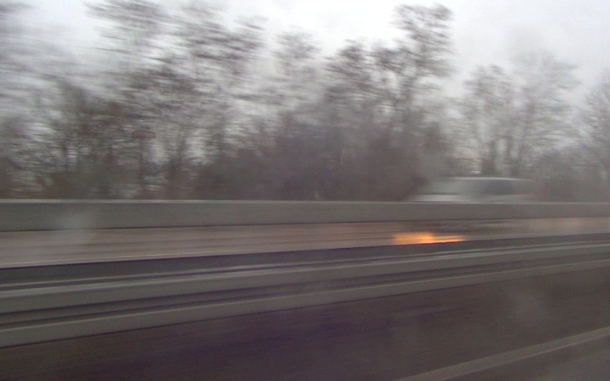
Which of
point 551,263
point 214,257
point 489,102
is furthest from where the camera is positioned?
point 489,102

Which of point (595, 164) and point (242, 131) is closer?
point (242, 131)

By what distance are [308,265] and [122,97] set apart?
21.7 m

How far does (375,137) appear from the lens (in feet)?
105

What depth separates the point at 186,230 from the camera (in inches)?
134

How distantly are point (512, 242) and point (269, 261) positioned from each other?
3.64 m

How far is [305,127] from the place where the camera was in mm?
24281

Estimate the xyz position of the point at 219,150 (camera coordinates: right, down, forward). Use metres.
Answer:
(-4.11, -1.84, 21.54)

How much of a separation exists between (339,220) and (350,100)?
20970mm

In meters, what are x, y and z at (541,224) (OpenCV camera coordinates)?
(3.10, 0.43, 6.02)

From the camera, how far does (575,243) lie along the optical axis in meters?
5.83

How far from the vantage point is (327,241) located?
452cm

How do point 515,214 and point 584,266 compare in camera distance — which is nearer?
point 515,214

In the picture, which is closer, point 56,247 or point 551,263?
point 56,247

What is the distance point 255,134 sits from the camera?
23402 millimetres

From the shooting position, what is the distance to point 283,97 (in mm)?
25144

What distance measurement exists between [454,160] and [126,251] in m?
31.6

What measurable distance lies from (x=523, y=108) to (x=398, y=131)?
9632 mm

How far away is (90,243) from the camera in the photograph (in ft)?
10.3

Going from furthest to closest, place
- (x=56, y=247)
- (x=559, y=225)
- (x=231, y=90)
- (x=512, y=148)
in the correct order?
1. (x=512, y=148)
2. (x=231, y=90)
3. (x=559, y=225)
4. (x=56, y=247)

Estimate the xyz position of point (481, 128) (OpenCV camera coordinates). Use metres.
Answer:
(11.77, -3.96, 30.61)

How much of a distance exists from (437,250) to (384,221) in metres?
0.83

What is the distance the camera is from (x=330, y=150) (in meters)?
24.2
